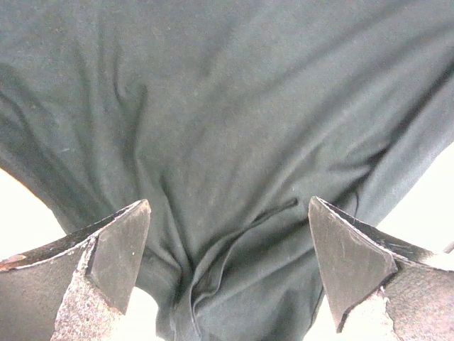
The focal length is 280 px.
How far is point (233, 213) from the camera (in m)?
0.283
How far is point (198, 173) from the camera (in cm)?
26.6
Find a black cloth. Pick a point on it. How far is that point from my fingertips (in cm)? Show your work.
Where the fingertips would meet: pixel (227, 206), depth ≈ 14.9 cm
Black cloth: pixel (224, 111), depth ≈ 26.5 cm
Ahead = object depth - fingertip depth = 26.5 - 14.9 = 11.6 cm
Right of the fingertips ≈ -0.4 cm
Down from the fingertips ≈ -7.5 cm
Distance = √(ahead² + right² + down²) = √(11.6² + (-0.4)² + (-7.5)²) = 13.8 cm
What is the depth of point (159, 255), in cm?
26.8
